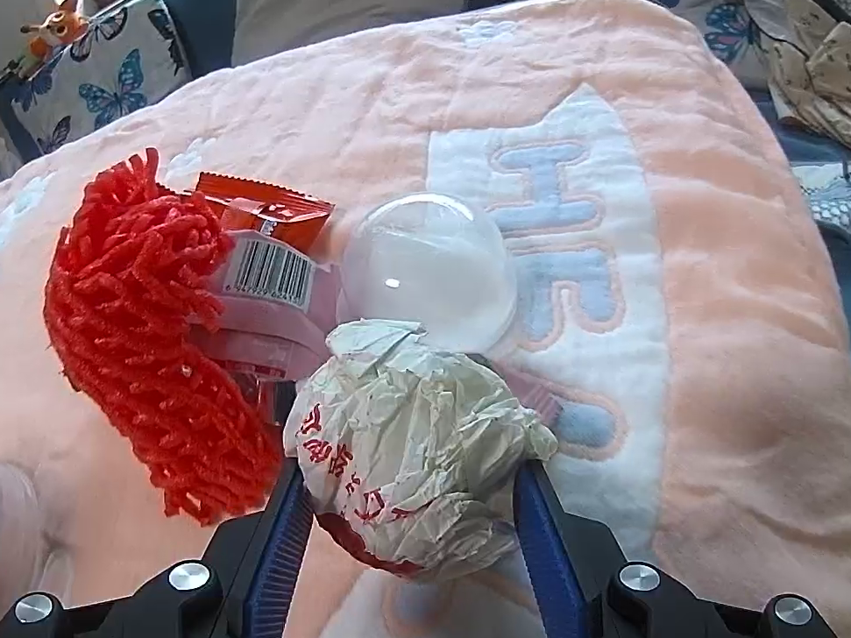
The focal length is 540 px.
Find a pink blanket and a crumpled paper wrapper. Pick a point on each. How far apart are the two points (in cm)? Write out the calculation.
Pink blanket: pixel (742, 385), depth ≈ 13.7 cm
Crumpled paper wrapper: pixel (409, 446), depth ≈ 10.2 cm
Offset in the image plane ≈ 9.7 cm
Depth offset = 13.7 - 10.2 = 3.5 cm
Total distance = √(offset in the image plane² + depth offset²) = √(9.7² + 3.5²) = 10.3 cm
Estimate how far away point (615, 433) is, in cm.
14.4
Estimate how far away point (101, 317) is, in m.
0.122
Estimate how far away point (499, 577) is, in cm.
13.1
